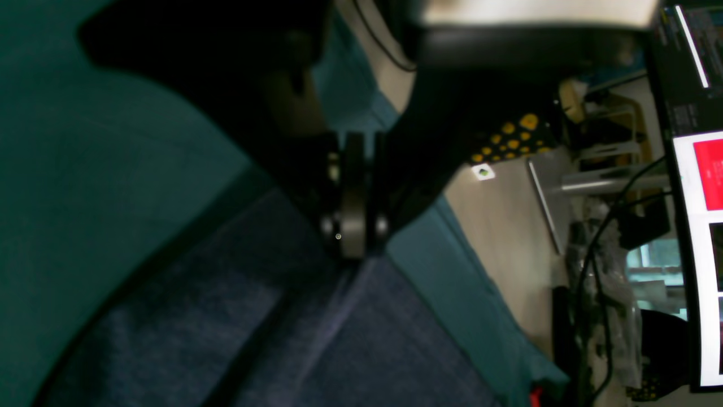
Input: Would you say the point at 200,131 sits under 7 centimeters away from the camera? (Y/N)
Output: N.
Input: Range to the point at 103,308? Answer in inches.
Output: It's 4.7 inches away.
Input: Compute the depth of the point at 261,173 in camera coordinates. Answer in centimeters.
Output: Depth: 17.5 centimeters.
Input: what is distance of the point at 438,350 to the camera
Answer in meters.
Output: 0.277 meters, roughly.
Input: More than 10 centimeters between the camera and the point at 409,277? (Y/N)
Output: Y.
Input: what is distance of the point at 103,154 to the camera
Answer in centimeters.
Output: I'd estimate 12.8 centimeters.
